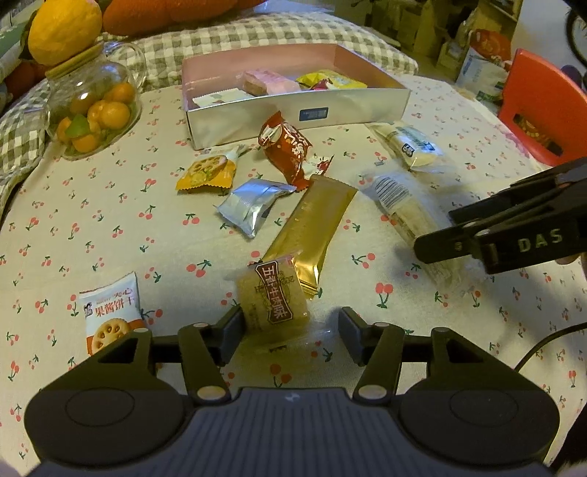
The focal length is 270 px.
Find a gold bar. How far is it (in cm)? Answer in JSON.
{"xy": [312, 235], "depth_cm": 19.1}
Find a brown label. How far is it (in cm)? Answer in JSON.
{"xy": [271, 300], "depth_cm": 14.6}
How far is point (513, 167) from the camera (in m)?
0.287
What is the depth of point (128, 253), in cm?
18.7
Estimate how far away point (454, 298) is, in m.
0.173
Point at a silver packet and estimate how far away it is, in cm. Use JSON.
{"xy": [253, 205], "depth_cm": 19.4}
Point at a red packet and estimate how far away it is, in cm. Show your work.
Pixel: (286, 146)
Edge pixels: (261, 128), (315, 173)
Span in pixels = sqrt((315 - 261)^2 + (173 - 128)^2) = 70 px
Real span ≈ 6.2 cm
Depth = focal length * real span / span in pixels = 270 * 6.2 / 70 = 23.9 cm
